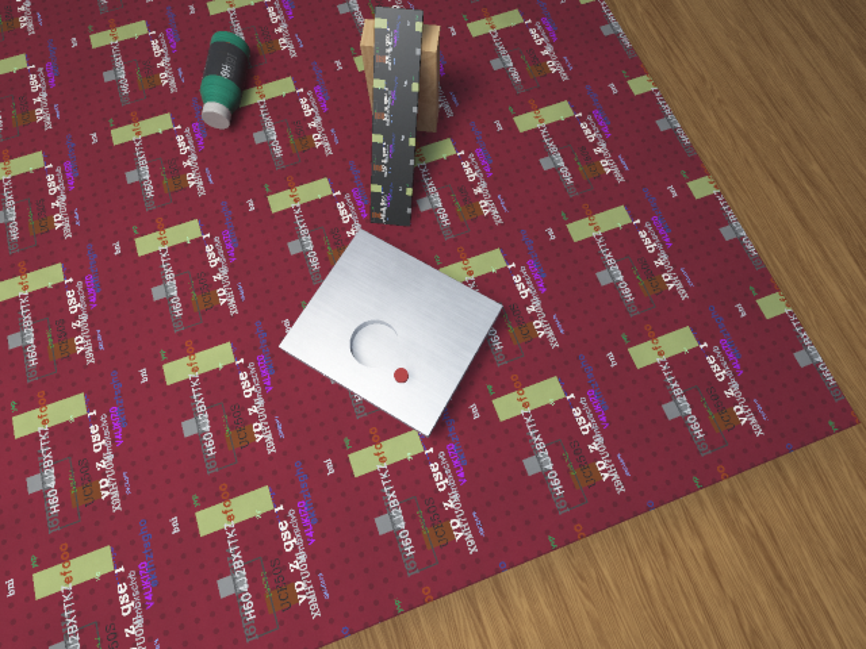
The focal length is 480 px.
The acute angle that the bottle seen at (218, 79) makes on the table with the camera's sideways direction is 87°.
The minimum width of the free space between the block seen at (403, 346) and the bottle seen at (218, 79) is 9 inches.
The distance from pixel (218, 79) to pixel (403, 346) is 15 inches.
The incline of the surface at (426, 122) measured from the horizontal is 90°.
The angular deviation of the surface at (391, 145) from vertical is 47°.
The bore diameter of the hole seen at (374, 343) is 2 inches.
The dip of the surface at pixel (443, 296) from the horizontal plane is 0°.
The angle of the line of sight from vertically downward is 16°.
